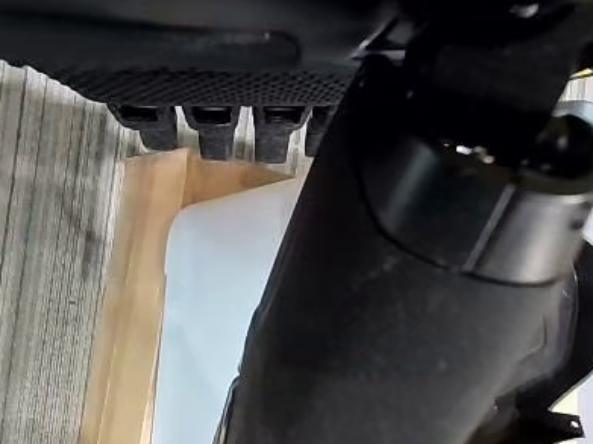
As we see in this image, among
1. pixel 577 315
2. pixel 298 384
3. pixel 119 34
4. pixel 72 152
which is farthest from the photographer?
pixel 72 152

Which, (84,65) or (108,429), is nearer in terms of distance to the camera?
(84,65)

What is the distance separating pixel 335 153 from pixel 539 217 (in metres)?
0.029

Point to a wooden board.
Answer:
(122, 350)

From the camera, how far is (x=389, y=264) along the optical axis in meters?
0.072

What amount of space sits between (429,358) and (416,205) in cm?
2.7

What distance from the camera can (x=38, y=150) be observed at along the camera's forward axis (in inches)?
19.67

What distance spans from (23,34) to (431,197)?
63mm

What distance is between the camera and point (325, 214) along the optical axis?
76 millimetres

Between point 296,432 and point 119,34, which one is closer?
point 119,34

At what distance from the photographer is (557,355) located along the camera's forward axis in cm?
36.9

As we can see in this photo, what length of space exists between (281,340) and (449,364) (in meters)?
0.029

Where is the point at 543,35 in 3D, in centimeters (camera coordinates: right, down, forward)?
(3.3, -2.5, 6.2)

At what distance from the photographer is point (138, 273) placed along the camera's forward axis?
20.03 inches

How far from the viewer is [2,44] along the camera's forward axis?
63 millimetres

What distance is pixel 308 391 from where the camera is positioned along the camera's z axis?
0.086m

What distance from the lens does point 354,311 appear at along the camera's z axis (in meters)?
0.077

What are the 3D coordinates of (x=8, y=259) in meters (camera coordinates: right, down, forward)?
(-0.325, 0.043, 0.497)
